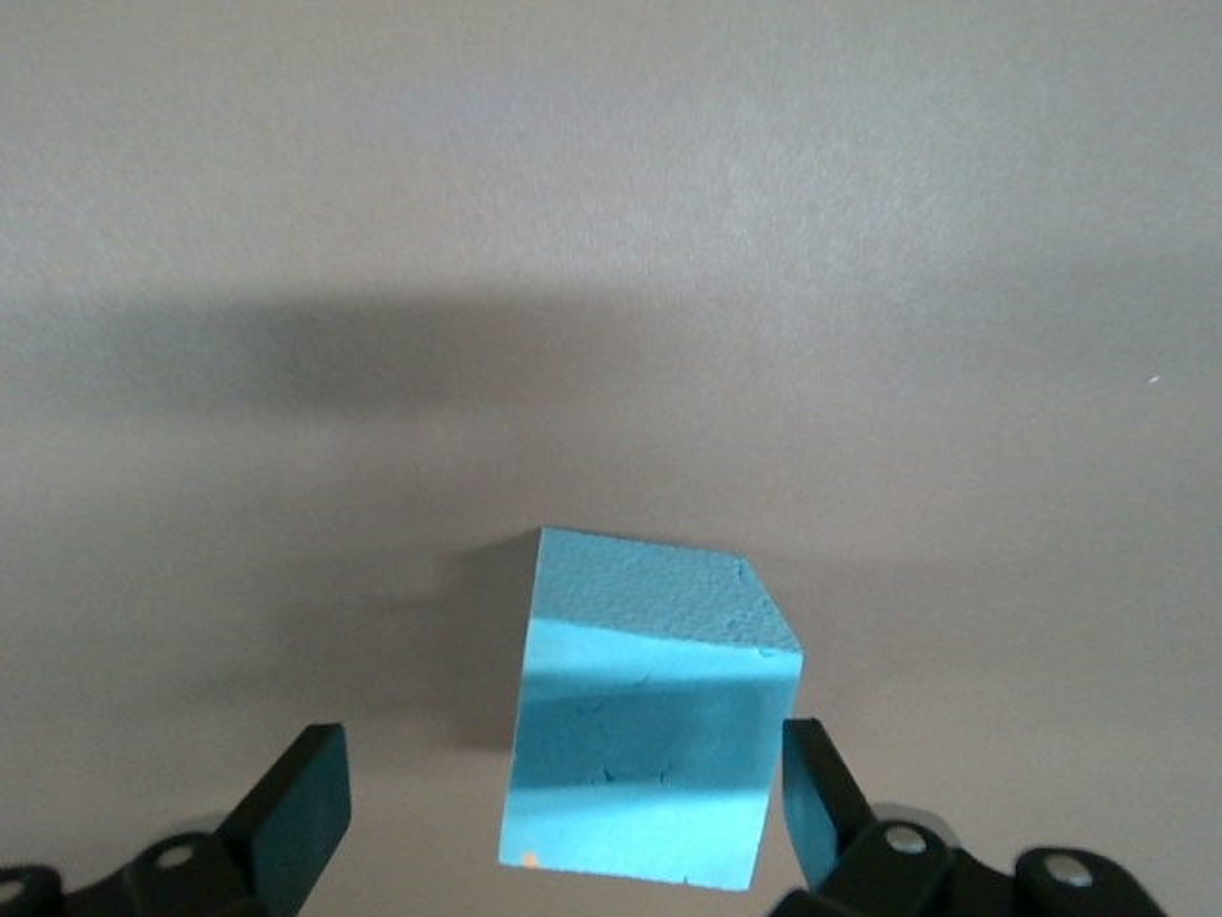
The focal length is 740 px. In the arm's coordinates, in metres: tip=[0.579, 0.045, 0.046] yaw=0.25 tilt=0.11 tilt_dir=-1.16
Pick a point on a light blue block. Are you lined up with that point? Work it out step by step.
Light blue block: at (652, 736)
Where the gripper would land: (567, 730)
Offset right in the image ≈ 0.018 m
Offset up in the image ≈ 0.003 m
Image right, in the arm's axes = (cos(yaw), sin(yaw)) = (cos(0.25), sin(0.25)) = (0.969, 0.247)
Image up, in the arm's axes = (-sin(yaw), cos(yaw)) = (-0.247, 0.969)
Move = offset right · image right + offset up · image up = 0.018 · (0.969, 0.247) + 0.003 · (-0.247, 0.969) = (0.017, 0.007) m
New position = tip + move = (0.579, 0.045) + (0.017, 0.007) = (0.596, 0.052) m
Distance to move = √(0.017² + 0.007²) = 0.018 m
Lined up (within 0.02 m)? 0.018 < 0.02, so yes
